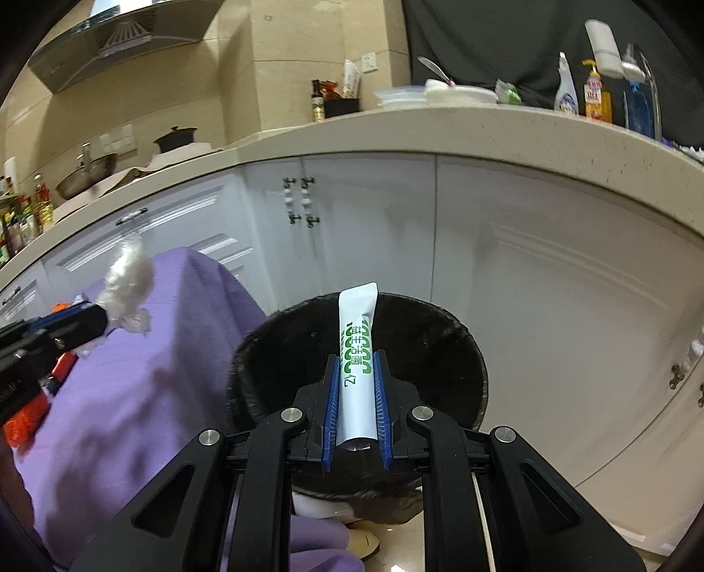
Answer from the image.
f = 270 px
Operator: quick check: the black bin at pixel <457, 352> or the spot at pixel <493, 158> closer to cam?
Robot: The spot at pixel <493, 158>
Operator: Given the spot at pixel <200, 374> and the white sachet at pixel <357, 356>, return the one farther from the camera.
Robot: The spot at pixel <200, 374>
Operator: Is distance camera to the spot at pixel <473, 251> smaller than 0.2 m? True or false?
Robot: False
Operator: Which is closer: the spot at pixel <415, 122>, the spot at pixel <184, 271>?
Robot: The spot at pixel <415, 122>
Operator: How far back from the lens is the spot at pixel <496, 91>?
Robot: 0.551 m
